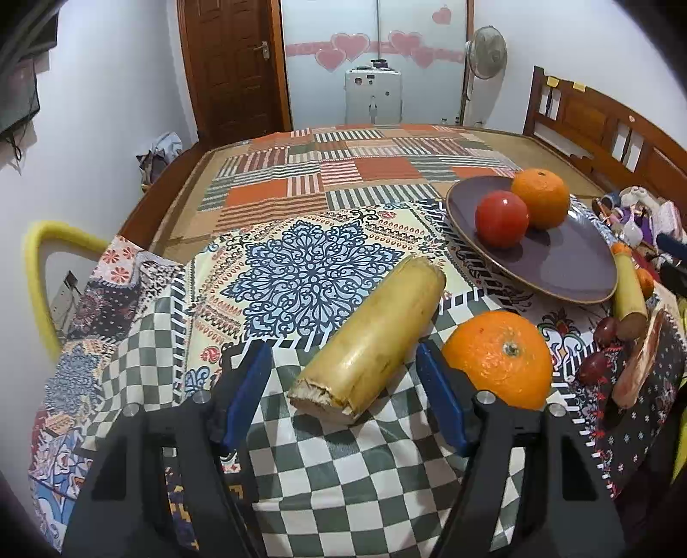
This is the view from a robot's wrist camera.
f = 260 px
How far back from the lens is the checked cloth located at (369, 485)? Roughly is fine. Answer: About 10 cm
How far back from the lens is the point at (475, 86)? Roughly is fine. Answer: About 146 cm
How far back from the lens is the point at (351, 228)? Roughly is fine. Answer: About 24 cm
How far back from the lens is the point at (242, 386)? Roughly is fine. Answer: About 8 cm
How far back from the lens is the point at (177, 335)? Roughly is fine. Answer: About 18 cm
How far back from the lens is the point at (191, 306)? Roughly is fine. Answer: About 19 cm
